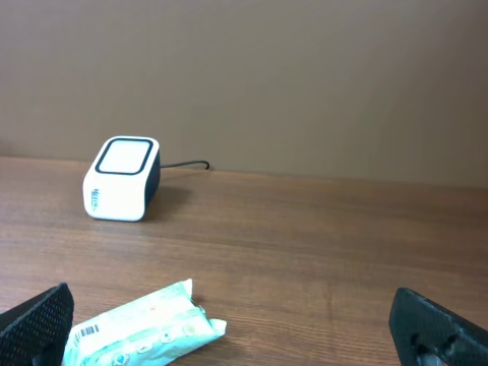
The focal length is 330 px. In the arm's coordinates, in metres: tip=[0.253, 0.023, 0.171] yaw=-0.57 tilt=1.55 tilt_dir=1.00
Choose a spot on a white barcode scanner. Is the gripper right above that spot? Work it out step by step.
White barcode scanner: at (123, 176)
Spot straight below the gripper: below the picture
Offset right in the picture ≈ -0.148 m
Offset up in the picture ≈ 0.341 m
Picture right, in the arm's axes = (cos(yaw), sin(yaw)) = (cos(-0.57), sin(-0.57)) = (0.842, -0.540)
Picture up, in the arm's axes = (-sin(yaw), cos(yaw)) = (0.540, 0.842)
Move = offset right × picture right + offset up × picture up = -0.148 × (0.842, -0.540) + 0.341 × (0.540, 0.842) = (0.060, 0.367) m
Goal = tip + move = (0.253, 0.023) + (0.060, 0.367) = (0.313, 0.390) m
Distance to move = √(0.060² + 0.367²) = 0.372 m
Lined up (within 0.02 m)? 0.372 ≥ 0.02, so no
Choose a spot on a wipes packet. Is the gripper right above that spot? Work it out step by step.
Wipes packet: at (157, 328)
Spot straight below the gripper: below the picture
Offset right in the picture ≈ -0.055 m
Offset up in the picture ≈ 0.116 m
Picture right, in the arm's axes = (cos(yaw), sin(yaw)) = (cos(-0.57), sin(-0.57)) = (0.842, -0.540)
Picture up, in the arm's axes = (-sin(yaw), cos(yaw)) = (0.540, 0.842)
Move = offset right × picture right + offset up × picture up = -0.055 × (0.842, -0.540) + 0.116 × (0.540, 0.842) = (0.016, 0.127) m
Goal = tip + move = (0.253, 0.023) + (0.016, 0.127) = (0.269, 0.150) m
Distance to move = √(0.016² + 0.127²) = 0.128 m
Lined up (within 0.02 m)? 0.128 ≥ 0.02, so no
